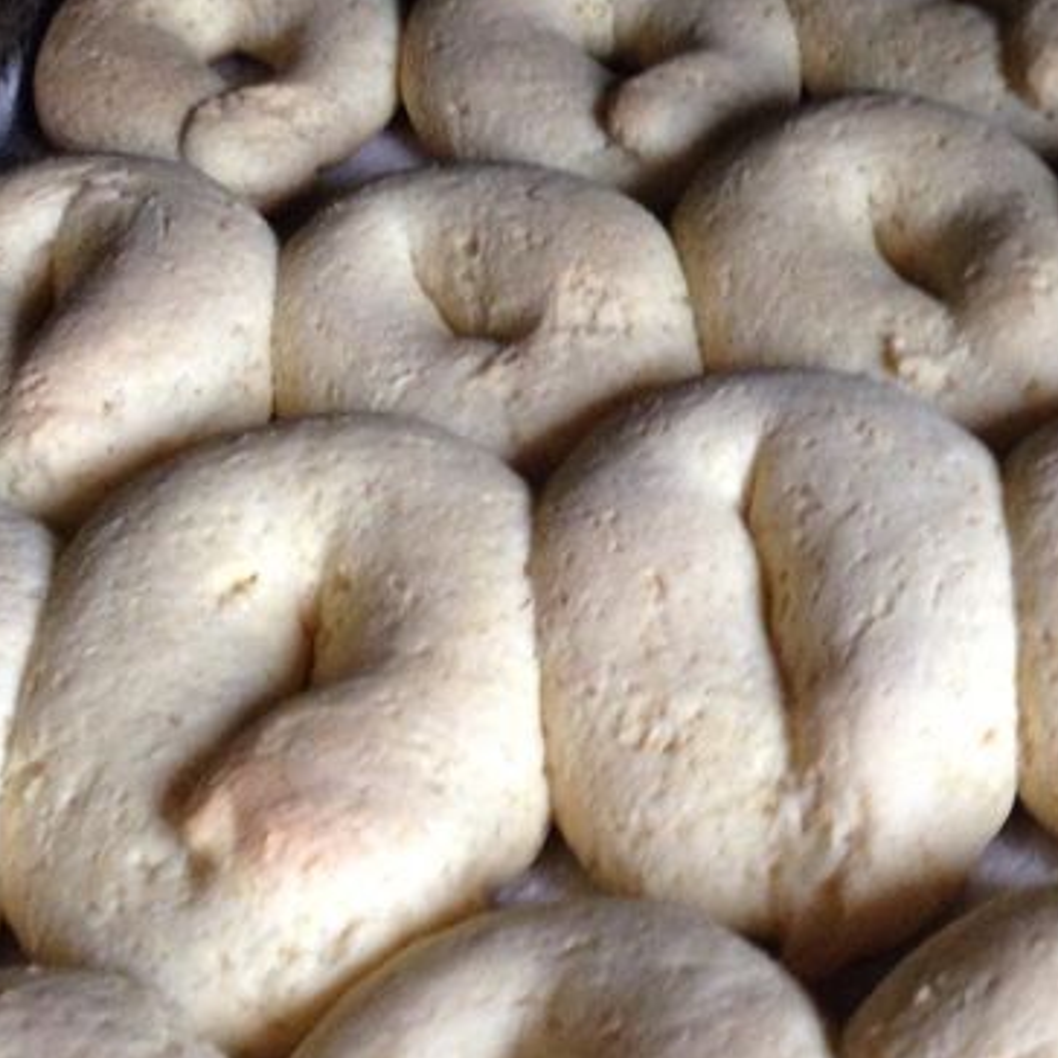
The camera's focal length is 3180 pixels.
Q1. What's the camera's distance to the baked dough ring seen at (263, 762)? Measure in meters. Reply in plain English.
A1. Measured from the camera, the baked dough ring seen at (263, 762) is 0.313 meters away.

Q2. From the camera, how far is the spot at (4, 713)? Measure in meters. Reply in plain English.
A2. Along the camera's viewing axis, the spot at (4, 713) is 0.328 meters out.

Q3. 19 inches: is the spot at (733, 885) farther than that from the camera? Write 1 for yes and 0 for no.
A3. 0

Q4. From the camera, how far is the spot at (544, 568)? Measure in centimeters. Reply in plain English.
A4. The spot at (544, 568) has a depth from the camera of 33.9 centimeters.

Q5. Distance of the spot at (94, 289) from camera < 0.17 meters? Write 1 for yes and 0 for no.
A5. 0

